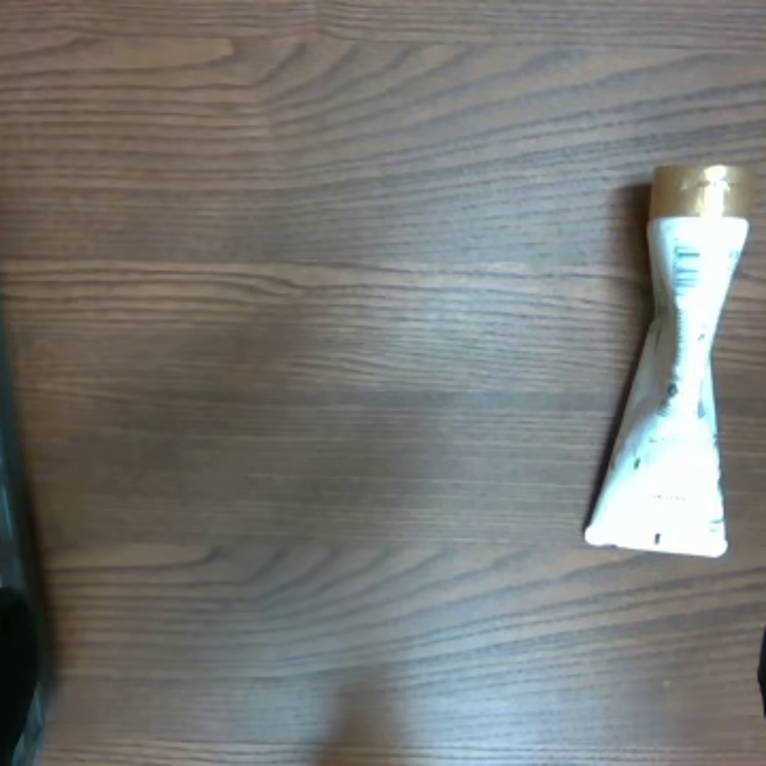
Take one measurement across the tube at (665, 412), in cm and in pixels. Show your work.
True size ≈ 20.5 cm
Opposite edges: (655, 550), (683, 166)
Size in pixels = sqrt((683 - 655)^2 + (550 - 166)^2) = 385 px
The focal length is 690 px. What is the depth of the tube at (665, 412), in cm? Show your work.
Distance from the camera = focal length * true size / size in pixels = 690 * 20.5 / 385 = 36.7 cm
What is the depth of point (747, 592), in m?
0.41
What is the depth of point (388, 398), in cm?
39.6
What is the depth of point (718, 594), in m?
0.41
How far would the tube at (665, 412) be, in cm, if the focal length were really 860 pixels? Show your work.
Distance from the camera = focal length * true size / size in pixels = 860 * 20.5 / 385 = 45.8 cm
